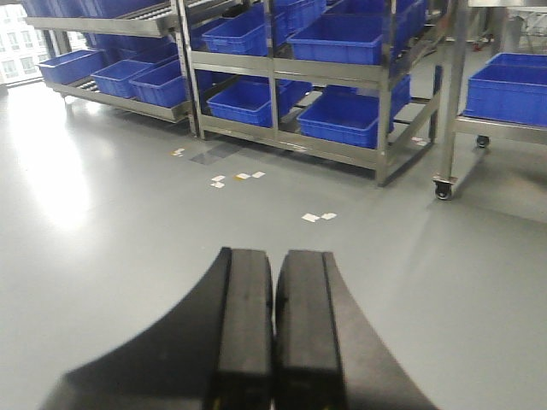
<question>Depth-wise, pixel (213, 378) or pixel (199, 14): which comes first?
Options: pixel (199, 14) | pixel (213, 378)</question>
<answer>pixel (213, 378)</answer>
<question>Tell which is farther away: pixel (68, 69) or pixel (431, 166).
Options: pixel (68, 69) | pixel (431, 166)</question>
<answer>pixel (68, 69)</answer>
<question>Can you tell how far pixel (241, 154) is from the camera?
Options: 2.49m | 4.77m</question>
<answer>2.49m</answer>
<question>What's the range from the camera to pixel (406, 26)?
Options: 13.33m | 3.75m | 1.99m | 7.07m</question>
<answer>1.99m</answer>
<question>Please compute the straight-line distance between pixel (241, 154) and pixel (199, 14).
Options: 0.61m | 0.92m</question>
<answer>0.92m</answer>
